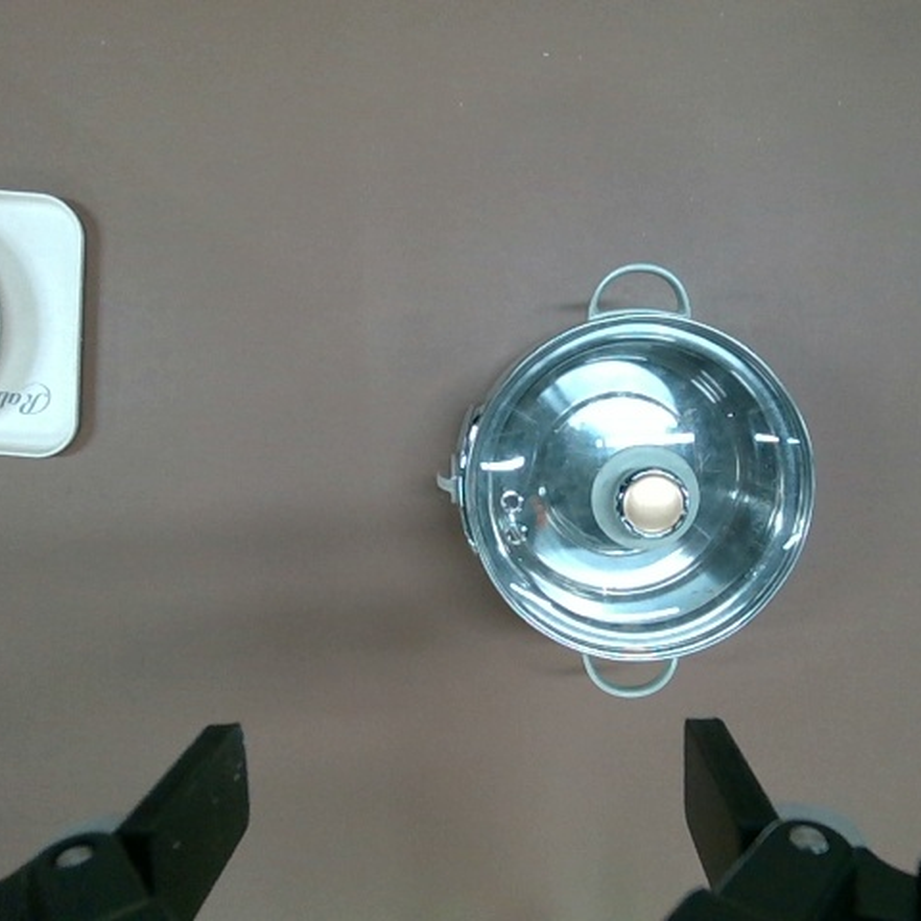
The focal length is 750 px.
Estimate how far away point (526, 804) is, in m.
0.67
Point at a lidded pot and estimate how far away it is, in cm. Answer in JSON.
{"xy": [636, 492], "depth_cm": 50.5}
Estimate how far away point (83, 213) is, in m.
0.62
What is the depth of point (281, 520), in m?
0.65
